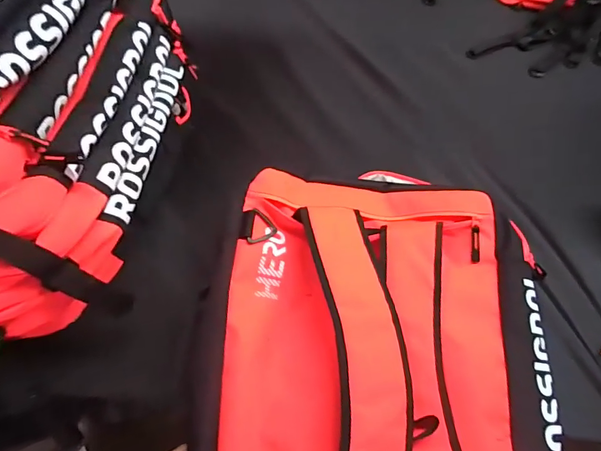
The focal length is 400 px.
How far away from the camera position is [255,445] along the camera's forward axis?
42.3 centimetres

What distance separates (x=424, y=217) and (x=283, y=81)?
1.435 feet

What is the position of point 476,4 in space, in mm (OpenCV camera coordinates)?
(408, -510, 890)

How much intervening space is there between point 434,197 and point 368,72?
37.9 cm

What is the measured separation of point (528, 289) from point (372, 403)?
0.838 ft

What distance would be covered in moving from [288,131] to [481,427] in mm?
548

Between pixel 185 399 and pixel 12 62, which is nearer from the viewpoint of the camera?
pixel 12 62

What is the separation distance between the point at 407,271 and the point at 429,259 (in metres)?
0.033

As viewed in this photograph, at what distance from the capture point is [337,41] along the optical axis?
0.897m

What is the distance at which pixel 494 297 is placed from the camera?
1.576ft

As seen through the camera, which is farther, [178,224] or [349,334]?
[178,224]

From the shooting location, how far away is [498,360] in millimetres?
445

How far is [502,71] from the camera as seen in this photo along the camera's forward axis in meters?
0.795

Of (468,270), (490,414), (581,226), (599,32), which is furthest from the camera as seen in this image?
(599,32)

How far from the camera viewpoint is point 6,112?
37.5cm

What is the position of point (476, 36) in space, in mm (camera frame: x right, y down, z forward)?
(377, -402, 820)

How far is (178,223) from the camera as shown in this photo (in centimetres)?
61.4

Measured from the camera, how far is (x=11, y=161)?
0.378 metres

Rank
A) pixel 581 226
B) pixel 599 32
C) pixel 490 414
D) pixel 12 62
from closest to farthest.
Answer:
pixel 12 62, pixel 490 414, pixel 581 226, pixel 599 32

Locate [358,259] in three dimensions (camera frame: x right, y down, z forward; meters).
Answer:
(0.071, 0.041, 0.472)

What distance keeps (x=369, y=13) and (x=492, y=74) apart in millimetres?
323

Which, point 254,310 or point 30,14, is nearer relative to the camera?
point 30,14

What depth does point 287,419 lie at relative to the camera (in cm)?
44.3
